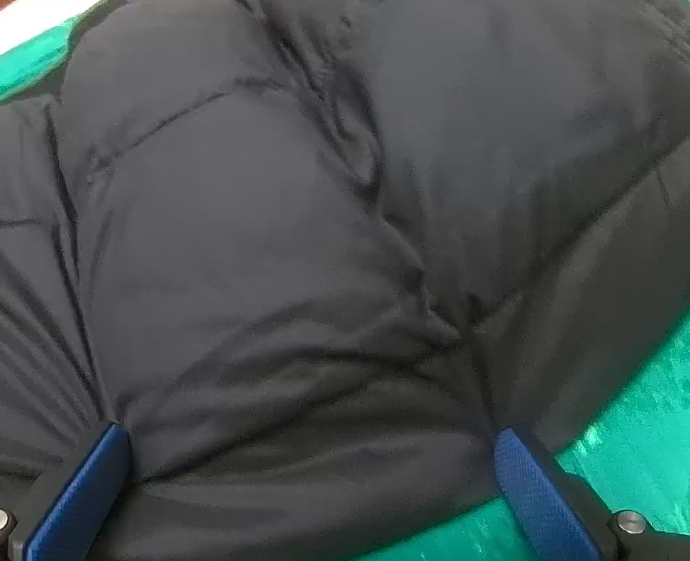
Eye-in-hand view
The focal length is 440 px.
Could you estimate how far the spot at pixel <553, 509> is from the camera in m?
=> 0.078 meters
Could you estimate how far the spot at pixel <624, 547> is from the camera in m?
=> 0.059 meters
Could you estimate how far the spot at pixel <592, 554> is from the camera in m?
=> 0.060 meters
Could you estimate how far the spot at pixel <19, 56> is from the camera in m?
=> 0.573 meters
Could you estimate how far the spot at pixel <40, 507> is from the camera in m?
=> 0.064 meters
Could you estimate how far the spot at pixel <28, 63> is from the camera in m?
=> 0.500 meters
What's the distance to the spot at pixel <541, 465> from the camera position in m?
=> 0.090 meters
